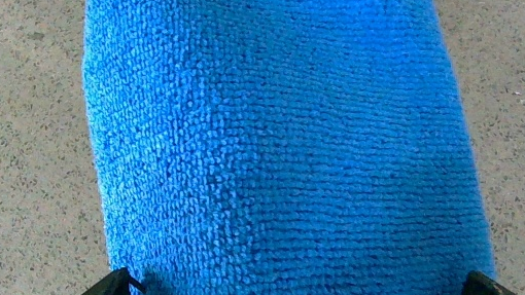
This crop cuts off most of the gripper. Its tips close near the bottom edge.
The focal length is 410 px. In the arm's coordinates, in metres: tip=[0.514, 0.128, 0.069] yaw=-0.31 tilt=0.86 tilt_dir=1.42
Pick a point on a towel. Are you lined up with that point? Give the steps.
Towel: at (285, 205)
Where the gripper would land if lowered straight down: (289, 287)
Gap right in the image ~ 0.000 m
Gap up in the image ~ 0.016 m
Image right, in the arm's axes = (cos(yaw), sin(yaw)) = (cos(-0.31), sin(-0.31)) = (0.952, -0.305)
Image up, in the arm's axes = (-sin(yaw), cos(yaw)) = (0.305, 0.952)
Move = gap right * image right + gap up * image up = 0.000 * (0.952, -0.305) + 0.016 * (0.305, 0.952) = (0.005, 0.015) m
Target = tip + move = (0.514, 0.128) + (0.005, 0.015) = (0.519, 0.143) m
Distance to move = sqrt(0.005**2 + 0.015**2) = 0.016 m
Lined up (within 0.02 m)? 0.016 < 0.02, so yes
